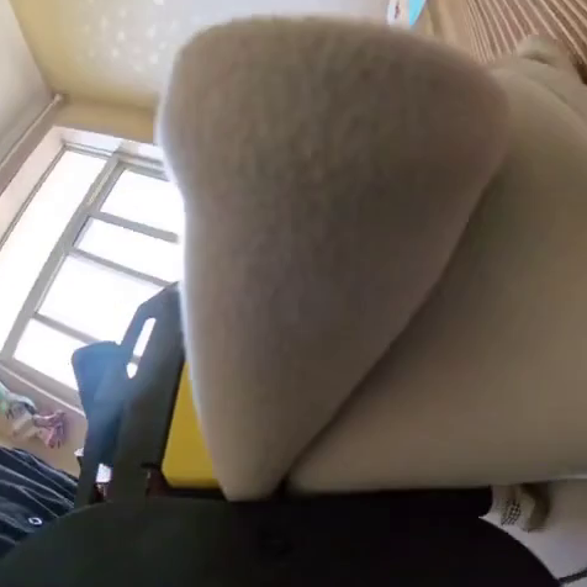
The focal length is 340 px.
Report the depth value at pixel (85,130). I need it in feet. A rough figure will do. Number only.
8
Report the depth value at pixel (137,80). I need it in feet. A rough figure will do. Number only.
8
Report the depth value at pixel (153,10). I need it in feet. A rough figure will do. Number only.
6
Report the depth value at pixel (36,192). I need it in feet. A rough figure will do. Number only.
9
Report the depth value at pixel (63,300). I need it in feet. A rough figure will do. Number only.
8
Report the depth value at pixel (33,139). I need it in feet. A rough figure will do. Number only.
8
Estimate how far from the lens pixel (159,237) is. I need it in feet. A rough figure will do. Number only.
9
Measure pixel (63,300) to pixel (159,237), straight line. I need it in feet. A rough figure will do. Number only.
3
